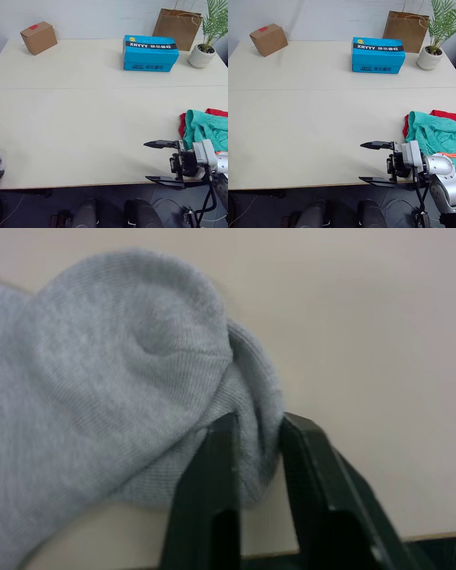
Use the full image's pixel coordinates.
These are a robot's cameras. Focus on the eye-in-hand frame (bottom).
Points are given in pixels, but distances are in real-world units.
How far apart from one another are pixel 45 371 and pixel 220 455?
0.07m

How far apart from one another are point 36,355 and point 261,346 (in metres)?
0.07

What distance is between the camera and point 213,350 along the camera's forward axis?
0.09 m

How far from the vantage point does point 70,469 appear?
8.3 centimetres

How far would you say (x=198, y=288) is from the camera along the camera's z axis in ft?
0.31

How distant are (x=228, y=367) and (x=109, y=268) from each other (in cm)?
5.4

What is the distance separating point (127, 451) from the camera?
84 mm

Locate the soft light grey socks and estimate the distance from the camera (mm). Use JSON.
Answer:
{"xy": [122, 371], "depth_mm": 96}

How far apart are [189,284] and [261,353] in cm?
3.4

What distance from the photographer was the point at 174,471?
88mm

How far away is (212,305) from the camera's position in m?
0.09

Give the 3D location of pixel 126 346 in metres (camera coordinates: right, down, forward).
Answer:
(-0.036, -0.018, 0.099)

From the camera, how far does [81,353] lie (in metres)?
0.10

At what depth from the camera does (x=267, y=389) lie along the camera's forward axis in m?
0.09

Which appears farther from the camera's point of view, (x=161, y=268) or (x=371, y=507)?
(x=161, y=268)

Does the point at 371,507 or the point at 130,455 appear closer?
the point at 371,507

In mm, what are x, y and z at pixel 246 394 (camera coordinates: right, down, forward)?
(7, -1, 97)
